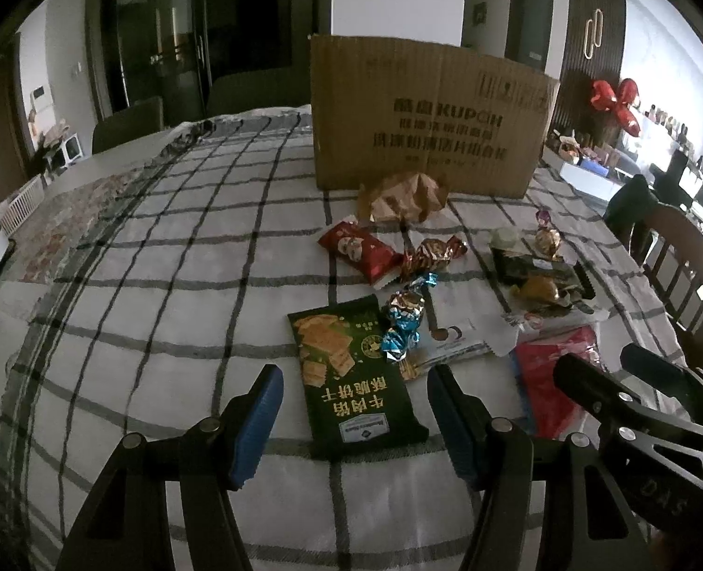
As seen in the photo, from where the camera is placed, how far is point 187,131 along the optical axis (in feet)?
1.65

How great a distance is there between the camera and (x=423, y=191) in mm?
205

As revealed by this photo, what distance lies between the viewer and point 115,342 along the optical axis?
143 millimetres

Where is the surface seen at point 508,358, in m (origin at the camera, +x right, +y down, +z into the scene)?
(0.088, 0.041, 0.140)

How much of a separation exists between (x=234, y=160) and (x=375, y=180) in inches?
8.08

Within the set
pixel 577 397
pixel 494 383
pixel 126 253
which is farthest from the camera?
pixel 126 253

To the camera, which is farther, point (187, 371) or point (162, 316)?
point (162, 316)

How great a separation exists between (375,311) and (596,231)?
0.982 feet

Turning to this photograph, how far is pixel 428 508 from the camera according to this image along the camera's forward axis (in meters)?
0.09

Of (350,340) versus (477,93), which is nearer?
(350,340)

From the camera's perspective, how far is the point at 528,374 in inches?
4.86

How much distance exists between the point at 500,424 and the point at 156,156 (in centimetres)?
59.7

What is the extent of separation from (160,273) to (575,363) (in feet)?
0.88

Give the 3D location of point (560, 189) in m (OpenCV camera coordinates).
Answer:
(0.294, -0.139, 0.309)

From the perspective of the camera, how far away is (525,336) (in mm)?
136

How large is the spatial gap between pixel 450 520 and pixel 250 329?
14.2 centimetres

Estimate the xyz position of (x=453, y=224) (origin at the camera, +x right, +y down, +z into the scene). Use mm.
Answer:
(85, -52, 228)

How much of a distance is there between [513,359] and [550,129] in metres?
2.57

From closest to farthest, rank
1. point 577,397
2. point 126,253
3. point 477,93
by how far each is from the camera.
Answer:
point 577,397, point 477,93, point 126,253

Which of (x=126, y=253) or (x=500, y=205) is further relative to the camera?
(x=500, y=205)

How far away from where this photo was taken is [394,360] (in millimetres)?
133

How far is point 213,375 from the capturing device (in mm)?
134

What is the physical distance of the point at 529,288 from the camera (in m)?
0.16
